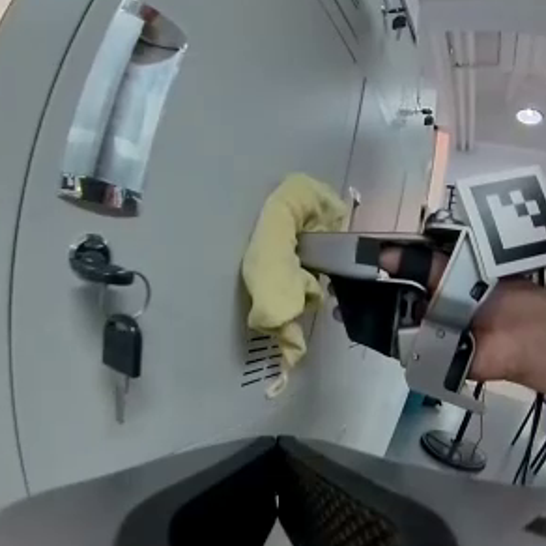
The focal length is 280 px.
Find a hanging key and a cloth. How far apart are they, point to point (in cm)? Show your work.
Hanging key: pixel (118, 348), depth ≈ 11.2 cm
Cloth: pixel (283, 273), depth ≈ 18.8 cm
Offset in the image plane ≈ 8.4 cm
Depth offset = 18.8 - 11.2 = 7.6 cm
Total distance = √(offset in the image plane² + depth offset²) = √(8.4² + 7.6²) = 11.3 cm
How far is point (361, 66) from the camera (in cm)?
28.7
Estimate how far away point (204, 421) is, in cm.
21.9
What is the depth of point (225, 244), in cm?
19.2
